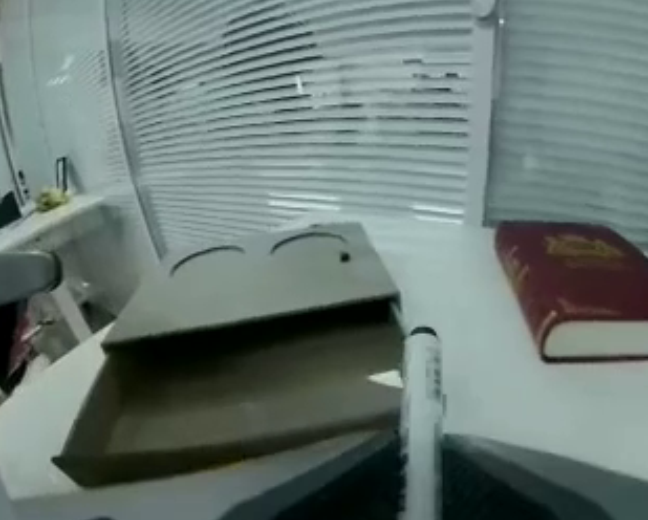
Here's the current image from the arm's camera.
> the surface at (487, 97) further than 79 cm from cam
no
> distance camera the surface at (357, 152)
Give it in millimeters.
About 560 mm.
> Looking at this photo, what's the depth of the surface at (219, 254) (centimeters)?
Maybe 36.7 cm.
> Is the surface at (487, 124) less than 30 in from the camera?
yes
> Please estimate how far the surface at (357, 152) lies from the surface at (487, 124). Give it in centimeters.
It comes to 23.6 cm.
